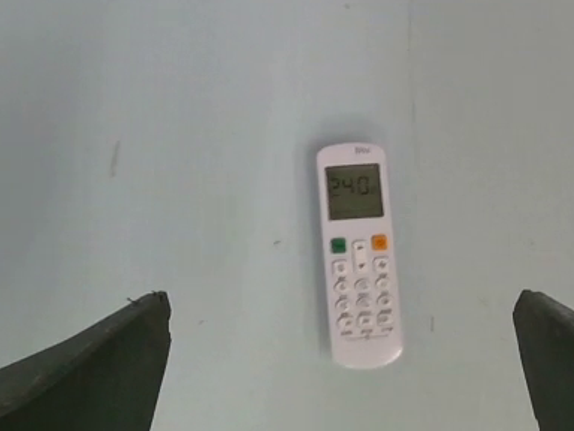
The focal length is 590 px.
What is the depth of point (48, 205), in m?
0.372
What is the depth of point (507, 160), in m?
0.409
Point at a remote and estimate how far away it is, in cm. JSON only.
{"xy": [353, 177], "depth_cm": 38.5}
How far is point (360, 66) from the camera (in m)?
0.407
